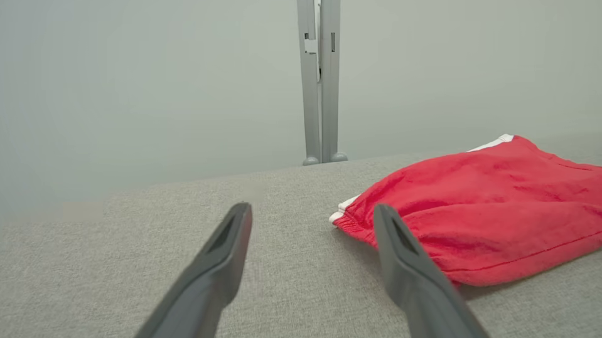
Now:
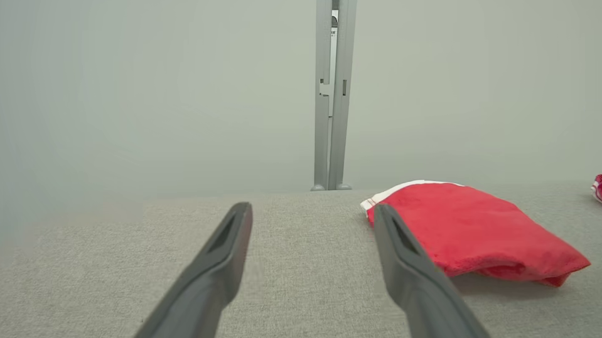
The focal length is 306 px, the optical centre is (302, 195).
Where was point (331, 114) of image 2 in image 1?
[320, 77]
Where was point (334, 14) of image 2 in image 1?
out of view
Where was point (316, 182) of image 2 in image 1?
[309, 153]
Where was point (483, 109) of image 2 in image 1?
[488, 59]
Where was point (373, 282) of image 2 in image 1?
hidden
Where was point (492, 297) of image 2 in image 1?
[549, 285]
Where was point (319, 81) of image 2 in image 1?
[303, 37]
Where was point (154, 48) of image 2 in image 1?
[105, 10]
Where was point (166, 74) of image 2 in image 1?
[124, 40]
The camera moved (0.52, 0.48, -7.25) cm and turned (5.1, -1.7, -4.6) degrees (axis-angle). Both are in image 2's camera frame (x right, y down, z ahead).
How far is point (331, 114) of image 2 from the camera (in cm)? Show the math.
Match in image 1: (320, 77)
Lens distortion: small
With the camera's turn undone = (320, 77) rotated by (-5.1, 1.7, 4.6) degrees = (337, 109)
Disparity in x = 337 − 331 = 6 px, too small to triangulate
Estimated depth ≈ 73.6 cm
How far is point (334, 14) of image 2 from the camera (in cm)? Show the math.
Match in image 1: out of view, so can't triangulate
Estimated depth ≈ 64.7 cm
